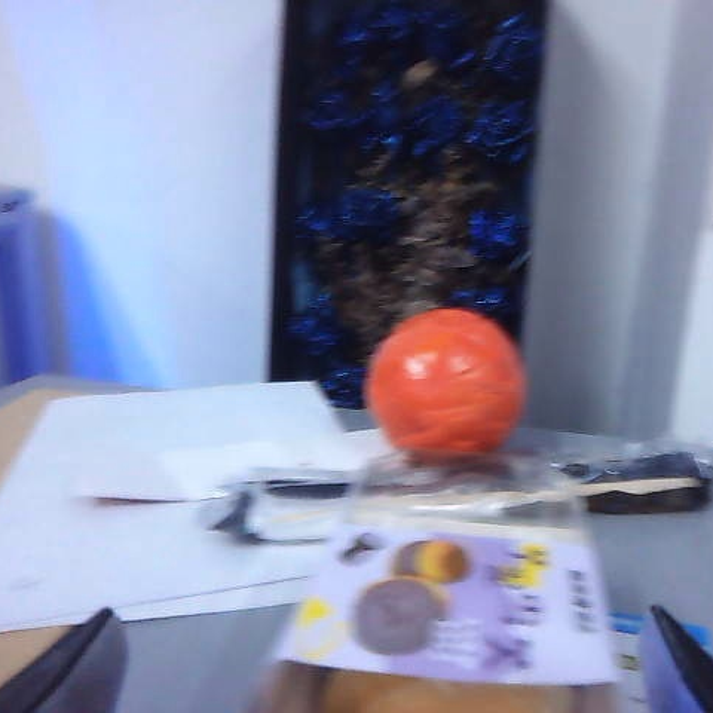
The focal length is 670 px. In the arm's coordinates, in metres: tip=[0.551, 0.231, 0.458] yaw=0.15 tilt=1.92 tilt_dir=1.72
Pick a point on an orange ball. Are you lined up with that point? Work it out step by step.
Orange ball: at (446, 375)
Where the gripper would land if lowered vertically: below the image
Offset right in the image ≈ 0.006 m
Offset up in the image ≈ 0.208 m
Image right, in the arm's axes = (cos(yaw), sin(yaw)) = (cos(0.15), sin(0.15)) = (0.989, 0.149)
Image up, in the arm's axes = (-sin(yaw), cos(yaw)) = (-0.149, 0.989)
Move = offset right × image right + offset up × image up = 0.006 × (0.989, 0.149) + 0.208 × (-0.149, 0.989) = (-0.025, 0.207) m
New position = tip + move = (0.551, 0.231) + (-0.025, 0.207) = (0.526, 0.438) m
Length of the move = √((-0.025)² + 0.207²) = 0.209 m
Lined up (within 0.02 m)? 0.209 ≥ 0.02, so no
